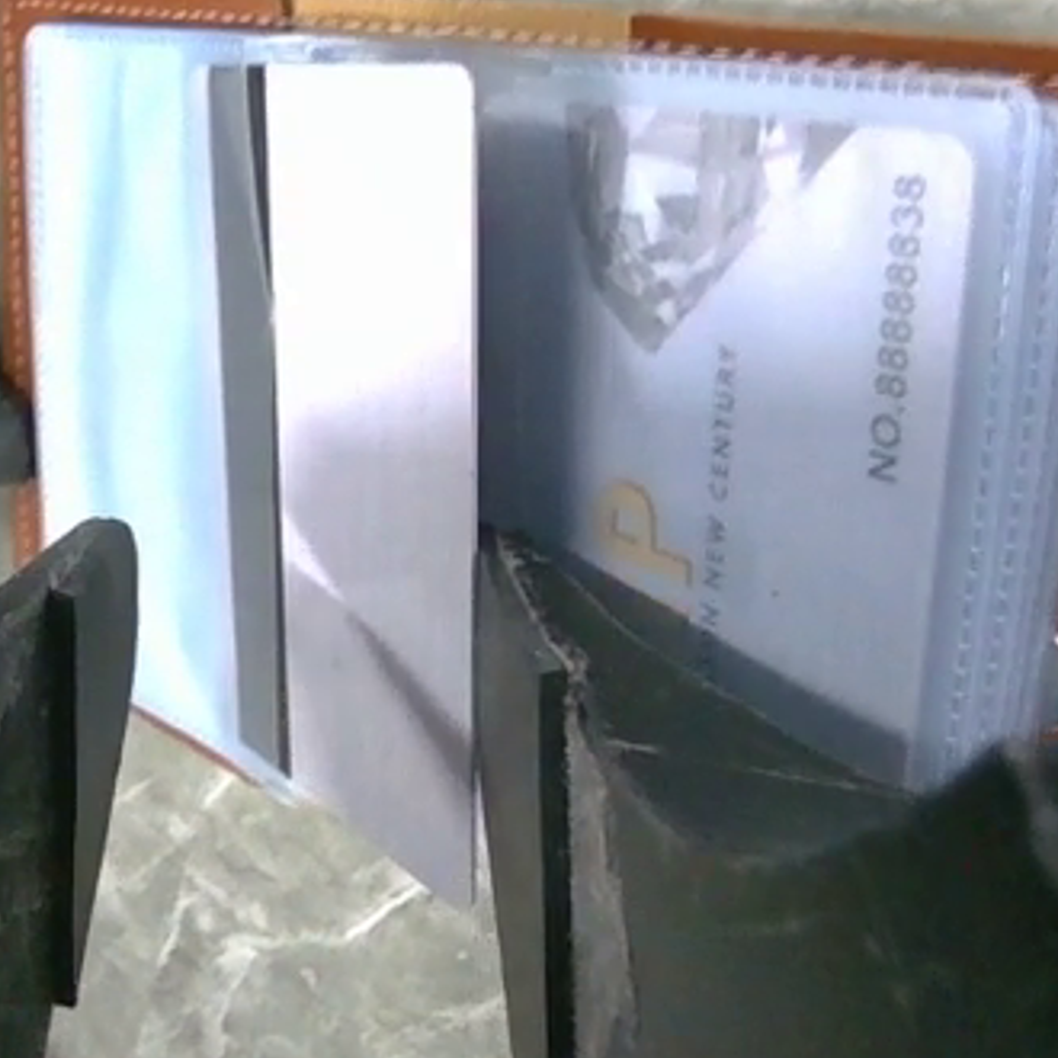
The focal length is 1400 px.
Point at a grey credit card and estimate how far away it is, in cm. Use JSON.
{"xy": [373, 428], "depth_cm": 15.0}
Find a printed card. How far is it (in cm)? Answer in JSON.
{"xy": [799, 395], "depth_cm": 11.4}
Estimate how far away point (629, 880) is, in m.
0.067
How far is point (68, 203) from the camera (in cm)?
18.7
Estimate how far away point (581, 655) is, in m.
0.103
